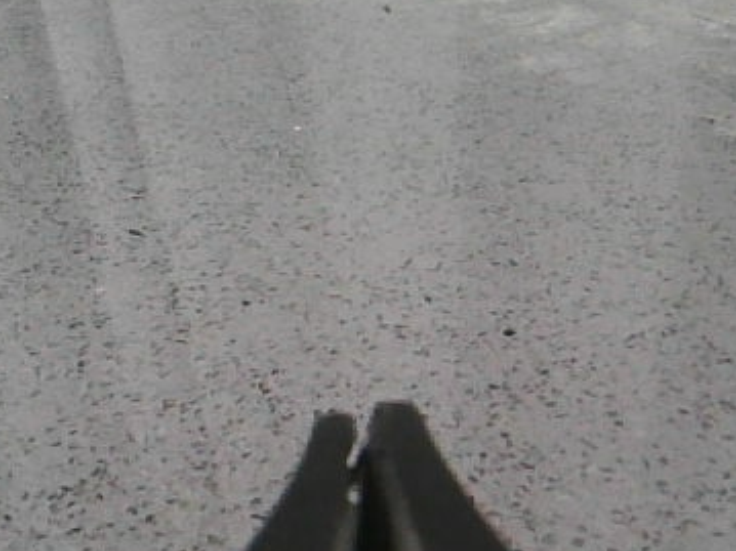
1. How far into the scene is the spot at x=468, y=449, counting from the camera?
[A] 15.7cm
[B] 10.4cm
[C] 23.7cm
[C] 23.7cm
2. Depth-wise, which is further back, the spot at x=220, y=261 or the spot at x=91, y=498?
[A] the spot at x=220, y=261
[B] the spot at x=91, y=498
[A] the spot at x=220, y=261
3. From the camera, how far is the spot at x=445, y=35?
[A] 100.8cm
[B] 201.2cm
[C] 50.4cm
[D] 25.3cm
[C] 50.4cm
4. For this photo, is the spot at x=17, y=111 or the spot at x=302, y=519 closer to the camera?
[A] the spot at x=302, y=519
[B] the spot at x=17, y=111
[A] the spot at x=302, y=519
5. I need to know: is the spot at x=427, y=353 over 10cm from the camera?
[A] No
[B] Yes
[B] Yes
6. Q: distance between the spot at x=427, y=353 and the spot at x=445, y=35?
[A] 15.9cm
[B] 27.6cm
[B] 27.6cm
7. If you stretched a string from the spot at x=91, y=498 straight to the spot at x=468, y=449, how long would it be?
[A] 8.5cm
[B] 14.6cm
[C] 4.9cm
[A] 8.5cm
